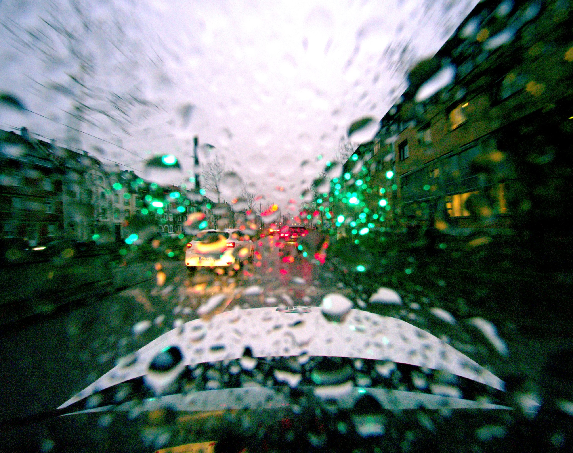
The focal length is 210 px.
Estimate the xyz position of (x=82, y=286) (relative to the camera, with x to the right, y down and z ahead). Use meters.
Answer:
(-5.19, 1.51, 5.35)

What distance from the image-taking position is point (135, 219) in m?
50.7

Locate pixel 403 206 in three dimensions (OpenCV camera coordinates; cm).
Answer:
(1288, -216, 2445)

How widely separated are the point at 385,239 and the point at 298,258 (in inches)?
316

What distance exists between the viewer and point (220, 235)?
6752mm

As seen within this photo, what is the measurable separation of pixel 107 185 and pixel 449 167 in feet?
186

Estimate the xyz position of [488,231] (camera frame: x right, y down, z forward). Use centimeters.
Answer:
(1277, 39, 1383)

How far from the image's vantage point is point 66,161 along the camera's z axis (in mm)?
5601

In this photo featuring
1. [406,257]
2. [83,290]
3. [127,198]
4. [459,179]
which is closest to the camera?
[83,290]

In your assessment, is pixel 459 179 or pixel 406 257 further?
pixel 459 179

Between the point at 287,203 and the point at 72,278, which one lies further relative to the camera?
the point at 287,203

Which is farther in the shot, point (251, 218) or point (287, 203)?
point (251, 218)

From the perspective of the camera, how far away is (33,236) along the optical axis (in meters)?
31.4

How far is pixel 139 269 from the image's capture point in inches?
324

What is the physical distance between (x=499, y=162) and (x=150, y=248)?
2768cm

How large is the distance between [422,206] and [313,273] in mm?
15776

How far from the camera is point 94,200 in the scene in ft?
134

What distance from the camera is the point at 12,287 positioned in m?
3.86

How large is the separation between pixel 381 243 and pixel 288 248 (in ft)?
21.1

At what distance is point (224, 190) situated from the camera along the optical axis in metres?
17.9

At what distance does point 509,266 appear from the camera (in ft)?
19.3

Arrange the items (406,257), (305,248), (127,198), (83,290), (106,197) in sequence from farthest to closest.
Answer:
(127,198), (106,197), (305,248), (406,257), (83,290)

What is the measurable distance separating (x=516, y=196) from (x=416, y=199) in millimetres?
8797
